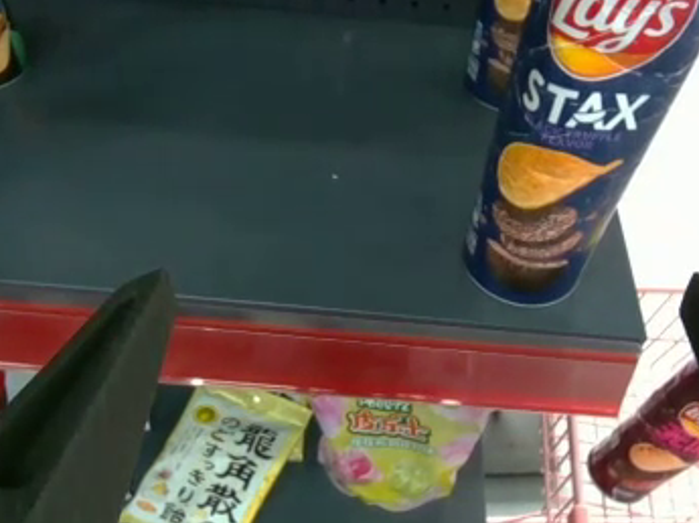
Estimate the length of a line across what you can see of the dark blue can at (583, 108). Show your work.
Actual span ≈ 6.1 cm
Edge pixels: (510, 75), (650, 139)
Span in the image = √((650 − 510)² + (139 − 75)²) = 154 px
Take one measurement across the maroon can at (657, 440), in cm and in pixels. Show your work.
Actual span ≈ 6.1 cm
Edge pixels: (636, 412), (681, 470)
Span in the image = √((681 − 636)² + (470 − 412)²) = 73 px
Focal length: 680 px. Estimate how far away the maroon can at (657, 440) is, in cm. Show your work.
Depth = focal length × actual span ÷ span in the image = 680 × 6.1 ÷ 73 = 56.8 cm
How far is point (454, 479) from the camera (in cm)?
72.9
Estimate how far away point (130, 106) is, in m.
0.435
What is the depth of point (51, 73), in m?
0.450
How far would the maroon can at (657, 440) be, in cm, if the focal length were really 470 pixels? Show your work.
Depth = focal length × actual span ÷ span in the image = 470 × 6.1 ÷ 73 = 39.3 cm
